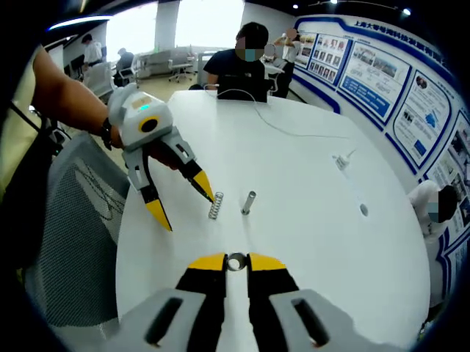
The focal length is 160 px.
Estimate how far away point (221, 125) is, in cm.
46.1
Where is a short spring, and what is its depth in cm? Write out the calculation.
Location: (219, 196)
Edge pixels: (211, 219), (220, 192)
Size in the image = √((220 - 211)² + (219 - 192)²) = 28 px
True size ≈ 5.3 cm
Distance from the camera = focal length × true size / size in the image = 160 × 5.3 / 28 = 30.3 cm
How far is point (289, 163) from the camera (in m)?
0.394
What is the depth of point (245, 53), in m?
0.728
